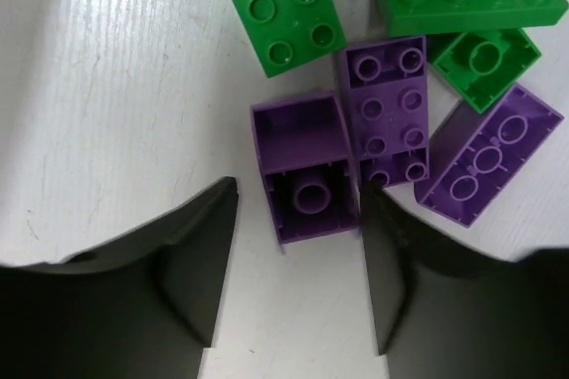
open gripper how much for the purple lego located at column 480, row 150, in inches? 1.5 inches
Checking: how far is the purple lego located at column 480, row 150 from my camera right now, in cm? 16.4 centimetres
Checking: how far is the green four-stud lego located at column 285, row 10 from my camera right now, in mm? 131 millimetres
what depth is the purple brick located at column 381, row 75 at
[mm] 151 millimetres
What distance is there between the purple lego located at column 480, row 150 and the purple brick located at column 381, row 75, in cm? 5.5 centimetres
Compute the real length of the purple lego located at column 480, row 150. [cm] 6.2 centimetres
